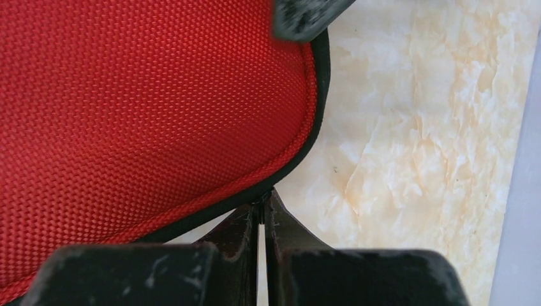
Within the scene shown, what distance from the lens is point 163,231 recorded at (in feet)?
0.34

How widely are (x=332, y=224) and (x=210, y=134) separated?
16.4cm

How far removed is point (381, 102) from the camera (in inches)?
9.26

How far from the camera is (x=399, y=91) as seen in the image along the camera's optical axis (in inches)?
9.46

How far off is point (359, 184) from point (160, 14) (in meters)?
0.20

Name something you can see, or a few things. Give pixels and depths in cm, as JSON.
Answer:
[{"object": "kit", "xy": [140, 95], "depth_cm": 9.7}]

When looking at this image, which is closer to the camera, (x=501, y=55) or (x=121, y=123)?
(x=121, y=123)

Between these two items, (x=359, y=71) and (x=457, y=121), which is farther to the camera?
(x=457, y=121)

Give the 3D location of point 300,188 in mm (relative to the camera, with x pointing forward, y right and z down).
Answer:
(218, 24, 26)

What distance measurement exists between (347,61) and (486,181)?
23.8cm

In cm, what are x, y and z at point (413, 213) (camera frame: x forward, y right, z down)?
(27.5, 14.4, 5.9)

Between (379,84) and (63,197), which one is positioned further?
(379,84)

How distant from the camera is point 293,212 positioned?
219mm

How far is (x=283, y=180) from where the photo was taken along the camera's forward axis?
0.21m

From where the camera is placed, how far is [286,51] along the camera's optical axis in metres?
0.12

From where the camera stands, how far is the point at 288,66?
118mm

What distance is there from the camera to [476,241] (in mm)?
327

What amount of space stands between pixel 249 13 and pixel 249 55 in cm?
1.6
